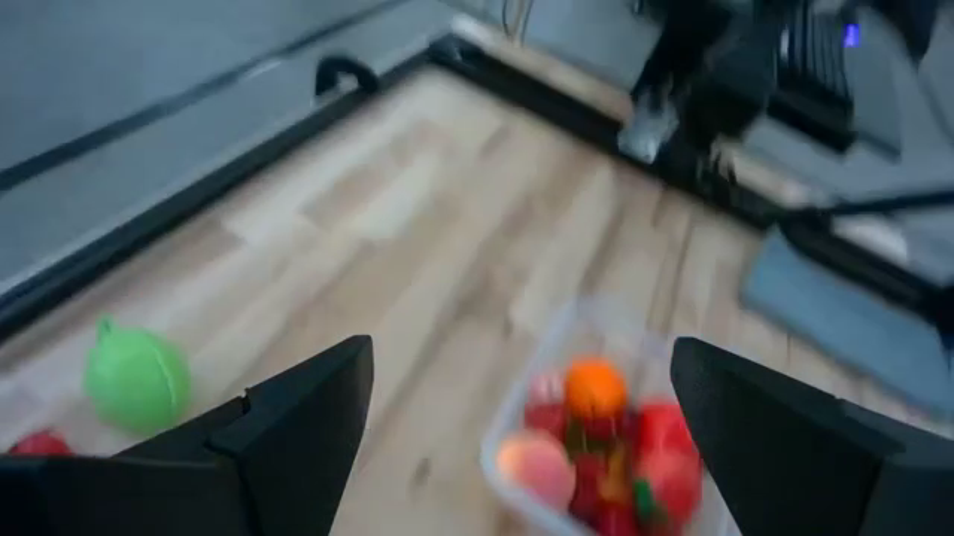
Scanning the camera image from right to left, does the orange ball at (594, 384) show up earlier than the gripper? Yes
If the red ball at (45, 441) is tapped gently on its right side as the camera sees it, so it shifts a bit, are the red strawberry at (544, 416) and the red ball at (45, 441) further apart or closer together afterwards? Further apart
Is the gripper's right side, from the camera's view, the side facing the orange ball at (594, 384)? Yes
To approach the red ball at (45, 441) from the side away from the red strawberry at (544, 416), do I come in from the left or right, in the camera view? Left
